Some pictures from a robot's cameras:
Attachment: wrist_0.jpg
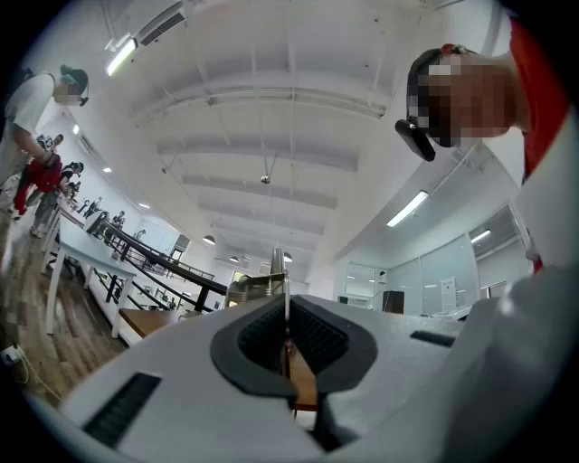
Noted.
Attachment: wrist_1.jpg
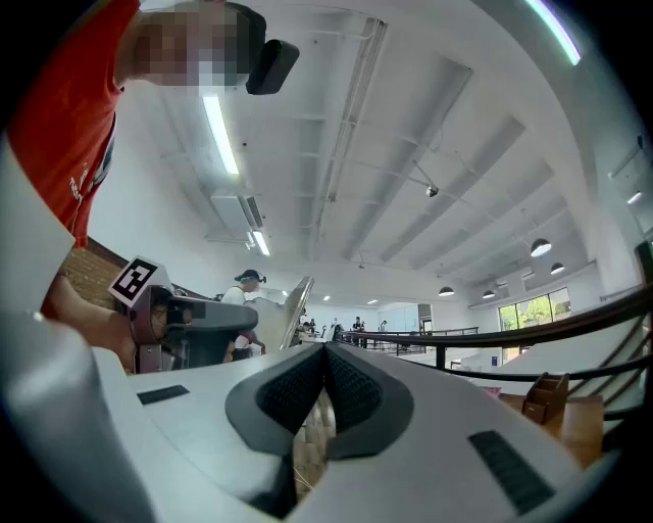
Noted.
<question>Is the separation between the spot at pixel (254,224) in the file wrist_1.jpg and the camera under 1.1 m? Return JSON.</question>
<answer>{"answer": false}</answer>
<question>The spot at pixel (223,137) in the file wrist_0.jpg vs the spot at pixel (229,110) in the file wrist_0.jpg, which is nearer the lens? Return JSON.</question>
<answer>{"answer": "spot at pixel (229,110) in the file wrist_0.jpg"}</answer>
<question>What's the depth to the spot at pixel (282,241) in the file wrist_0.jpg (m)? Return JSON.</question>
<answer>{"answer_m": 6.53}</answer>
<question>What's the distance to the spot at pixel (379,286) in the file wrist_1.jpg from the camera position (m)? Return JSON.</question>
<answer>{"answer_m": 5.49}</answer>
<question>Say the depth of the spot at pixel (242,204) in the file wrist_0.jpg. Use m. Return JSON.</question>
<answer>{"answer_m": 4.91}</answer>
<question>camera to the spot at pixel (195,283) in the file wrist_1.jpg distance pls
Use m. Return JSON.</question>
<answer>{"answer_m": 3.10}</answer>
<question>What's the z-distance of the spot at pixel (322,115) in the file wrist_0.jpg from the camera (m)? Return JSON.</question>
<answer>{"answer_m": 1.84}</answer>
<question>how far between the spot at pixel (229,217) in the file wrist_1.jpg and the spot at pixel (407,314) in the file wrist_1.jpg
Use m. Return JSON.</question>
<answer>{"answer_m": 6.97}</answer>
